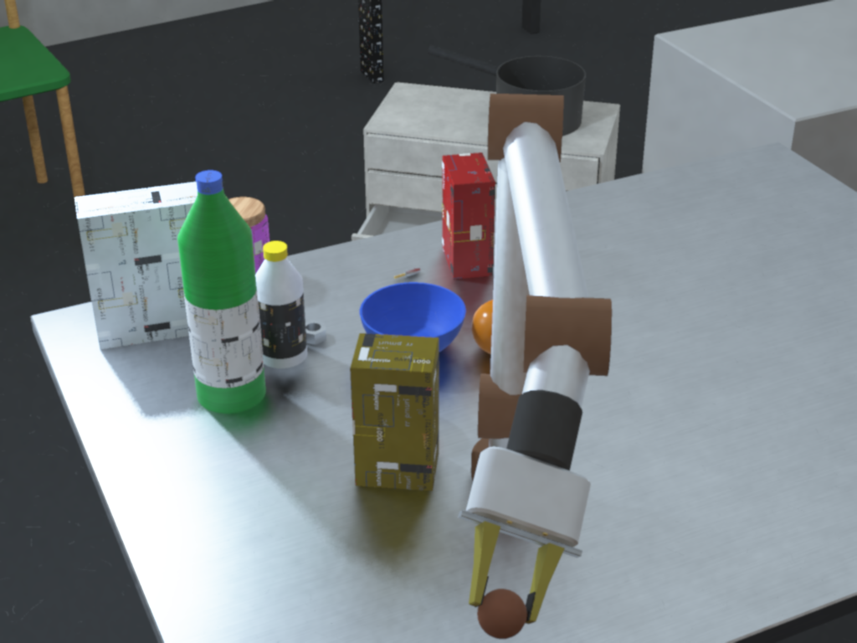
Operator: Tell me the distance from the camera to the ball near (502, 614). Measure in meters.
Robot: 1.15
Operator: Camera-to-spot at pixel (506, 383) range, in meters?
Robot: 1.51
Operator: I want to know how far the bottle near (281, 309) is from the camera. Measure in meters.
Robot: 1.74
Operator: Tell me the distance from the camera to the spot at pixel (264, 376). Measure in meters.
Robot: 1.73
Operator: For the spot at pixel (482, 236) and the box near (395, 411), how much farther from the camera is the first, in meters?
Robot: 0.42
Operator: I want to know how far the spot at pixel (354, 404) is from the camera. Measure in meters.
Robot: 1.52
Operator: Give me the depth of the spot at pixel (821, 630). Measure in meters.
Robot: 2.41
